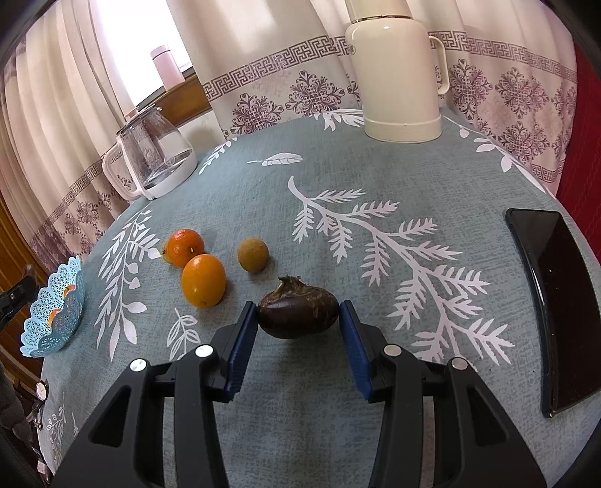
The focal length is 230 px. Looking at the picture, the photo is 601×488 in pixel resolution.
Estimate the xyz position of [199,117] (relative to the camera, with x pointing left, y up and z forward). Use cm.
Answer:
(28.7, 37.5, 54.7)

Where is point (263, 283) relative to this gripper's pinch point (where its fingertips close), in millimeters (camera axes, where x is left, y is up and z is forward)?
(28, 9, 46)

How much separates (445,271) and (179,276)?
0.780 feet

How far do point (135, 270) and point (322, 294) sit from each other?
0.891 ft

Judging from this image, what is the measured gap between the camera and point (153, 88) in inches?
22.93

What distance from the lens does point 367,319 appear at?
5.07 inches

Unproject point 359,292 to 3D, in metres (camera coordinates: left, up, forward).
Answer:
(-0.039, -0.029, 0.142)

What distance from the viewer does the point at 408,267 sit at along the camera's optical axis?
144mm

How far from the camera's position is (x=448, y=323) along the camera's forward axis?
0.358ft

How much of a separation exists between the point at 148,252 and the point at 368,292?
0.934 feet

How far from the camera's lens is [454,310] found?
0.112 metres

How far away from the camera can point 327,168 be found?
0.261 meters

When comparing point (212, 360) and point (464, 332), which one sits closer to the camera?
point (212, 360)

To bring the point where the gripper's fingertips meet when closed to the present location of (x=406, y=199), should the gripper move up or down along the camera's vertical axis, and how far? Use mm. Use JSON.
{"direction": "up", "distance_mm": 79}

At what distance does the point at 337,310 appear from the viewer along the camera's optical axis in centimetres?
11.5

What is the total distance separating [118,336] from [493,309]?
332mm

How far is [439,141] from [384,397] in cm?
31.5

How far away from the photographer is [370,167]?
0.239 metres

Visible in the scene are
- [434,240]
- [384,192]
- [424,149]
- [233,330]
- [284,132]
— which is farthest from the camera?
[284,132]

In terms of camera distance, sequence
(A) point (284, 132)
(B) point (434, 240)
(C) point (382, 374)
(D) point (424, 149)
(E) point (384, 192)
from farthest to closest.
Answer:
(A) point (284, 132)
(D) point (424, 149)
(E) point (384, 192)
(B) point (434, 240)
(C) point (382, 374)

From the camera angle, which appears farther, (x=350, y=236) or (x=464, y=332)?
(x=350, y=236)

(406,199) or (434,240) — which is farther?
(406,199)

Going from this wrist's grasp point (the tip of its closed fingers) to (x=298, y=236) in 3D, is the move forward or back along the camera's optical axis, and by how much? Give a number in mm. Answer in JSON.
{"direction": "forward", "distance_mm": 68}

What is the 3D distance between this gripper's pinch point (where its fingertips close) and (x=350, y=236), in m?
0.077

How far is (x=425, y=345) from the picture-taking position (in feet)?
0.349

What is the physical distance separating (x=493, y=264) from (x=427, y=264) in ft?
0.175

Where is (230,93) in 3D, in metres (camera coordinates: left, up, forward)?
(0.164, 0.368, 0.445)
